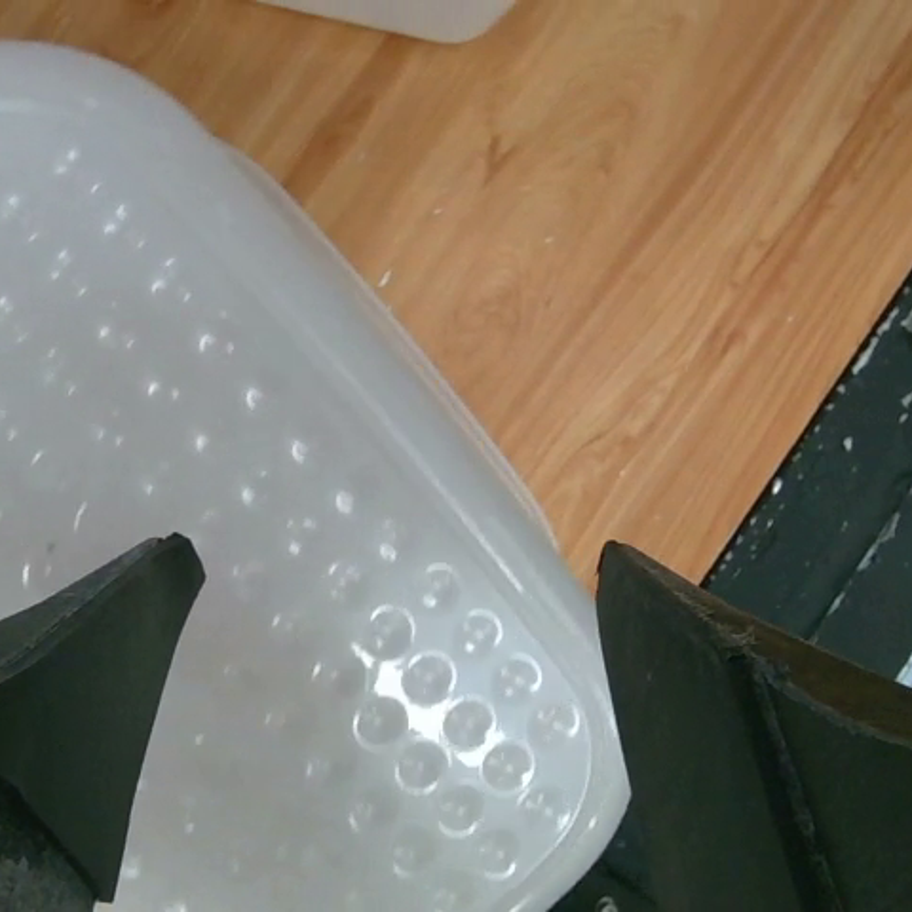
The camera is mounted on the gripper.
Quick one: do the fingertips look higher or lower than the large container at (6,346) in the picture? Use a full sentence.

In the picture, the fingertips appear lower than the large container at (6,346).

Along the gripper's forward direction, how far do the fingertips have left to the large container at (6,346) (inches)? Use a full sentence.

Counting only the direction the gripper points, the large container at (6,346) is ahead of the jaw tips by 3 inches.

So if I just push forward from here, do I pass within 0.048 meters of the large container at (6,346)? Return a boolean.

False

